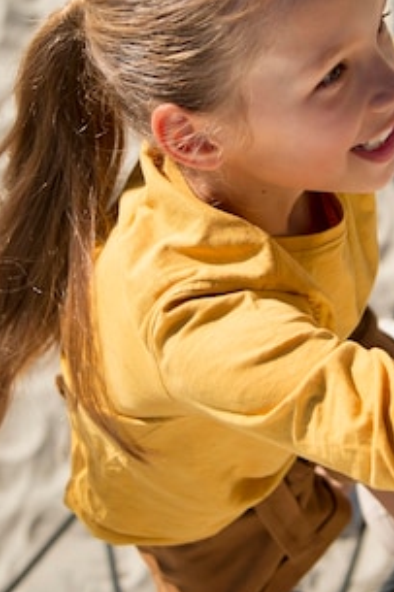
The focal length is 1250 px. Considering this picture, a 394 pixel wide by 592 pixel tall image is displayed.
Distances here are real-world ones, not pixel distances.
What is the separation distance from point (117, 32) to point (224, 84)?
0.11 metres

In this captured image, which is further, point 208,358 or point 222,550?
point 222,550

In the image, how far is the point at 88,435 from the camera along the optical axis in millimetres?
1214

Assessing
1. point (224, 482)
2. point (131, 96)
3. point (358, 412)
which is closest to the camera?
point (358, 412)

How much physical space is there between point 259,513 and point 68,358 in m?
0.32

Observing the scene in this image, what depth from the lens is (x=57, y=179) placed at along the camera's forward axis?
1140 mm

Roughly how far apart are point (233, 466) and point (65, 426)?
1.06 metres

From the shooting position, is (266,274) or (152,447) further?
(152,447)

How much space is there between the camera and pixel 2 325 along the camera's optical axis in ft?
4.04

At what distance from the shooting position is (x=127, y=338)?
1024mm

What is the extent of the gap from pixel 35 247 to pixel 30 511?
1009 millimetres

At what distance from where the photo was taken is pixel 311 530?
4.56 feet

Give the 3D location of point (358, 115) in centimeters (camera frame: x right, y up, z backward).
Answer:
(12, 13, -93)

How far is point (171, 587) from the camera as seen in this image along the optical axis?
138 cm

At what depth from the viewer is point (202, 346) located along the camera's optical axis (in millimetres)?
883

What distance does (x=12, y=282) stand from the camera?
1.20m

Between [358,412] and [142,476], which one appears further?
[142,476]

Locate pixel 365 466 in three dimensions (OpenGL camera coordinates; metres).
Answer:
(0.11, -0.11, -0.80)

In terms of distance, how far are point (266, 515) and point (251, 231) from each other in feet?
1.55

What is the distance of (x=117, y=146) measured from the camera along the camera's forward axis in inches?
45.7

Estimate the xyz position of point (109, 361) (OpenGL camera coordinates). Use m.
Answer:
(-0.07, -0.06, -1.08)

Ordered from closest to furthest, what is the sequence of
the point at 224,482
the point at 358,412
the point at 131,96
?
the point at 358,412 < the point at 131,96 < the point at 224,482

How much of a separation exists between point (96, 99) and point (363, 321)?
15.7 inches
